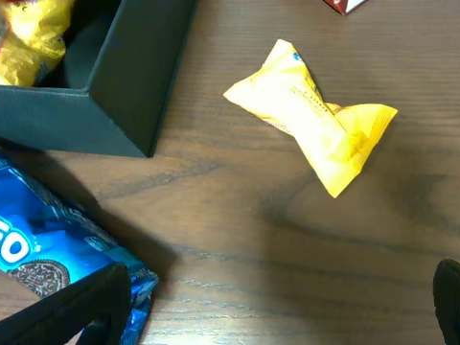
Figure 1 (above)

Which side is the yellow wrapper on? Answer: Right.
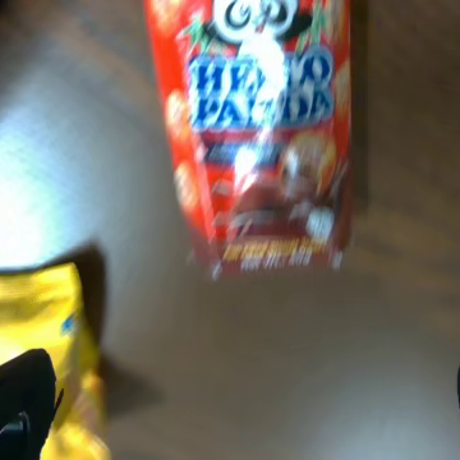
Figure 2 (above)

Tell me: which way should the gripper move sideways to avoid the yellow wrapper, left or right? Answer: Right.
